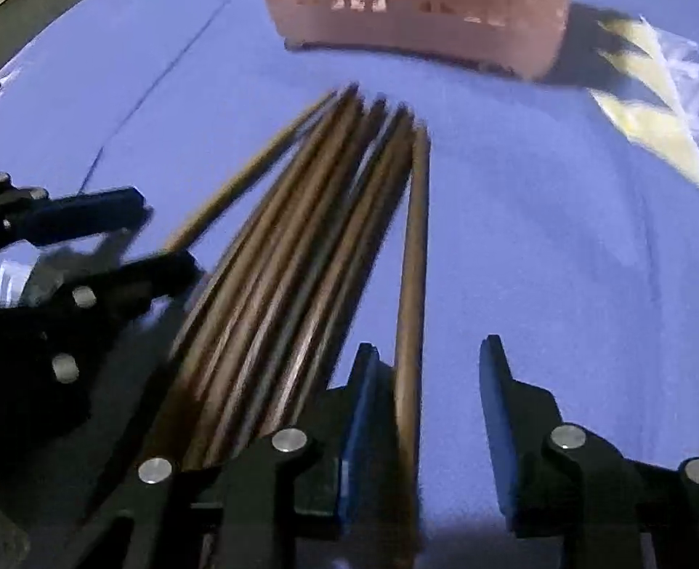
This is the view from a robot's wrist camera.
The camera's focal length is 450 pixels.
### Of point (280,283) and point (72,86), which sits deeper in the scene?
point (72,86)

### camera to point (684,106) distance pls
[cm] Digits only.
14.9

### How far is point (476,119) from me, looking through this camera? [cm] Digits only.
16.7

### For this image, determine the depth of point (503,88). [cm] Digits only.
17.3

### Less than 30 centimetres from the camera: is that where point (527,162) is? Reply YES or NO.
YES

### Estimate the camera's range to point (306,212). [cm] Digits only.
15.5

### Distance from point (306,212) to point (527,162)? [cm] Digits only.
8.3

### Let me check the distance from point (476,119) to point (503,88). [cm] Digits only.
2.5

